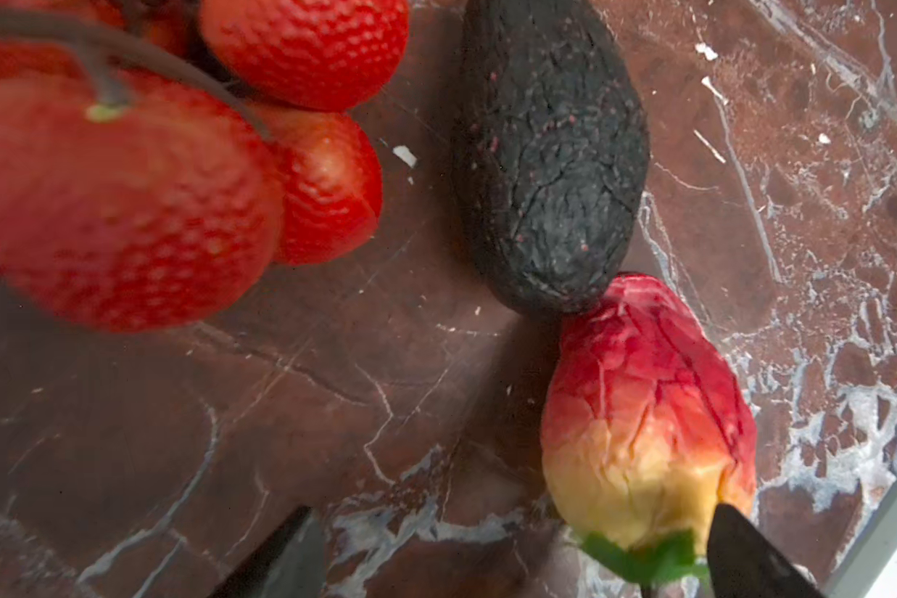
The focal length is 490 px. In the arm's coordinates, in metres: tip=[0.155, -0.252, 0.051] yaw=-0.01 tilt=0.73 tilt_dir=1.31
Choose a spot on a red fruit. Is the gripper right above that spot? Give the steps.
Red fruit: pixel (322, 150)
Where the gripper would land: (475, 491)
Offset right in the picture: about -0.039 m
Offset up in the picture: about 0.069 m
Picture right, in the arm's axes = (cos(yaw), sin(yaw)) = (cos(-0.01), sin(-0.01)) = (1.000, -0.010)
Picture up, in the arm's axes = (-sin(yaw), cos(yaw)) = (0.010, 1.000)
Move = offset right * picture right + offset up * picture up = -0.039 * (1.000, -0.010) + 0.069 * (0.010, 1.000) = (-0.038, 0.069) m
Goal = tip + move = (0.155, -0.252) + (-0.038, 0.069) = (0.117, -0.183) m
Length of the move = sqrt((-0.038)^2 + 0.069^2) = 0.079 m
Lined up (within 0.02 m)? 0.079 >= 0.02, so no
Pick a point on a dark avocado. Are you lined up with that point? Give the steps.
Dark avocado: pixel (549, 125)
Where the gripper would land: (475, 491)
Offset right in the picture: about 0.007 m
Offset up in the picture: about 0.079 m
Picture right, in the arm's axes = (cos(yaw), sin(yaw)) = (cos(-0.01), sin(-0.01)) = (1.000, -0.010)
Picture up, in the arm's axes = (-sin(yaw), cos(yaw)) = (0.010, 1.000)
Move = offset right * picture right + offset up * picture up = 0.007 * (1.000, -0.010) + 0.079 * (0.010, 1.000) = (0.008, 0.079) m
Goal = tip + move = (0.155, -0.252) + (0.008, 0.079) = (0.163, -0.173) m
Length of the move = sqrt(0.008^2 + 0.079^2) = 0.079 m
Lined up (within 0.02 m)? 0.079 >= 0.02, so no
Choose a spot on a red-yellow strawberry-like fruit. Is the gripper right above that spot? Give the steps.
Red-yellow strawberry-like fruit: pixel (302, 1)
Where the gripper would land: (475, 491)
Offset right in the picture: about -0.041 m
Offset up in the picture: about 0.084 m
Picture right, in the arm's axes = (cos(yaw), sin(yaw)) = (cos(-0.01), sin(-0.01)) = (1.000, -0.010)
Picture up, in the arm's axes = (-sin(yaw), cos(yaw)) = (0.010, 1.000)
Move = offset right * picture right + offset up * picture up = -0.041 * (1.000, -0.010) + 0.084 * (0.010, 1.000) = (-0.040, 0.084) m
Goal = tip + move = (0.155, -0.252) + (-0.040, 0.084) = (0.115, -0.168) m
Length of the move = sqrt((-0.040)^2 + 0.084^2) = 0.093 m
Lined up (within 0.02 m)? 0.093 >= 0.02, so no
